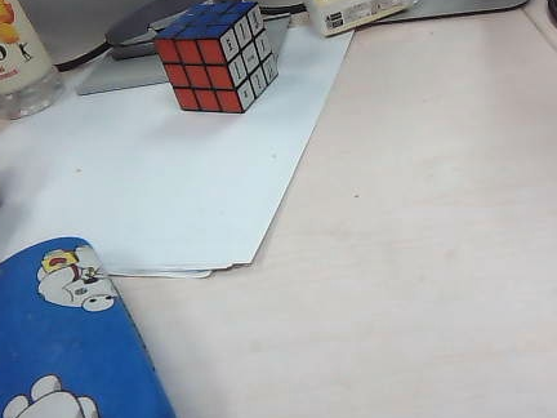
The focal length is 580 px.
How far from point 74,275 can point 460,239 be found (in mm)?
184

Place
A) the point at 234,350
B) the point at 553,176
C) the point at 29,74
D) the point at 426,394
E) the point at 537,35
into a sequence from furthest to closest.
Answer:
the point at 29,74
the point at 537,35
the point at 553,176
the point at 234,350
the point at 426,394

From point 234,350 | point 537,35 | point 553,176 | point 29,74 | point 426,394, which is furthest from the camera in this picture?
point 29,74

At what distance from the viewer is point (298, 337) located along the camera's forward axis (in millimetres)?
256

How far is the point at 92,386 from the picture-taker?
22.4 cm

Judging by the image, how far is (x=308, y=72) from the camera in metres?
0.46

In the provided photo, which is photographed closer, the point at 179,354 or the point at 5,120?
the point at 179,354

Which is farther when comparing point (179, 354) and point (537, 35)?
point (537, 35)

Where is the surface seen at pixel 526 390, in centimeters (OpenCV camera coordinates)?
(9.1, 6.6, 20.8)

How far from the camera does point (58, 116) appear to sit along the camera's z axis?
1.669 feet

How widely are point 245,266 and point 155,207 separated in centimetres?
9.1

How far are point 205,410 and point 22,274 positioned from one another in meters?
0.12

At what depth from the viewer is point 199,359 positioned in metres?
0.26

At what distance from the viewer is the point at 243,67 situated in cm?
42.8

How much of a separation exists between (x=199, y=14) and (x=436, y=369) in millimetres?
319

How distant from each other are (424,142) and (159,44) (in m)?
0.20

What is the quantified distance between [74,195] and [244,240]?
0.14 m

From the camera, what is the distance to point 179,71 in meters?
0.43

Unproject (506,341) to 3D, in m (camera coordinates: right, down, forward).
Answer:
(0.090, 0.053, 0.226)

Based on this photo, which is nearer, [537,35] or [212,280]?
[212,280]

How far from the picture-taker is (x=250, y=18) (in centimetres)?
42.9

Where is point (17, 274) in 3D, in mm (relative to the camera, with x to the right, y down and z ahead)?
(-125, 31, 290)

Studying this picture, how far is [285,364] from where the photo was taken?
246 mm
